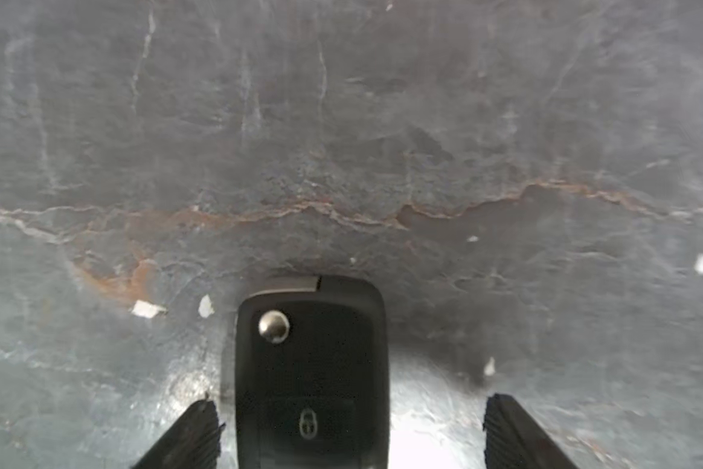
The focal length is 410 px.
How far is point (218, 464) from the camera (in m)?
0.105
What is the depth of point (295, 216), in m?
0.096
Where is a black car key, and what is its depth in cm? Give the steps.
Position in the image: (310, 326)
Edges: (236, 422), (388, 420)
Apparent size = √((388 - 236)² + (422 - 420)²) = 152 px
Physical size ≈ 3.3 cm
Depth = focal length × physical size / apparent size = 410 × 3.3 / 152 = 8.9 cm
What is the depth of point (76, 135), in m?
0.092
